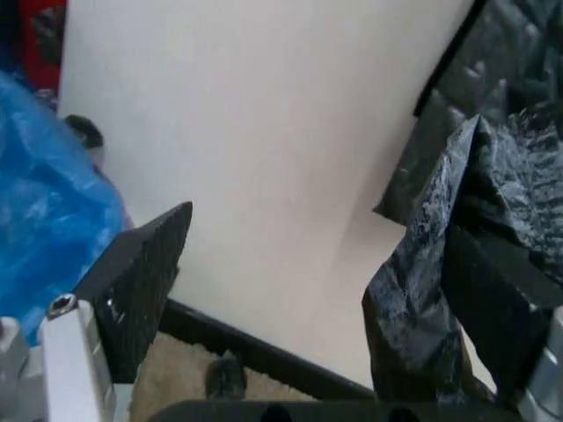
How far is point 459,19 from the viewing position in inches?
13.61

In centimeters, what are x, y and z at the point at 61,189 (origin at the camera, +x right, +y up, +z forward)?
(-20.0, 1.7, 26.0)

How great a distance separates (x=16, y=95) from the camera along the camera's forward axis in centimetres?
25.7

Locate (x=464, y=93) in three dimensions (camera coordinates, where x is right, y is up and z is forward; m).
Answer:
(0.214, 0.104, 0.326)

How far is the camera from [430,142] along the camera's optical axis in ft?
1.11

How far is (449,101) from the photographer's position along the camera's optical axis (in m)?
0.33

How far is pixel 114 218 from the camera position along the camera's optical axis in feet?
0.86

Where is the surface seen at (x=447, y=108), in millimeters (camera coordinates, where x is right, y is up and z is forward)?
(197, 92, 331)

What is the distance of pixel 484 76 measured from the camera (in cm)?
32.0

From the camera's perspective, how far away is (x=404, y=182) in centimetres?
35.1

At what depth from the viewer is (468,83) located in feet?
1.06

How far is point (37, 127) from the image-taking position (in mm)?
260
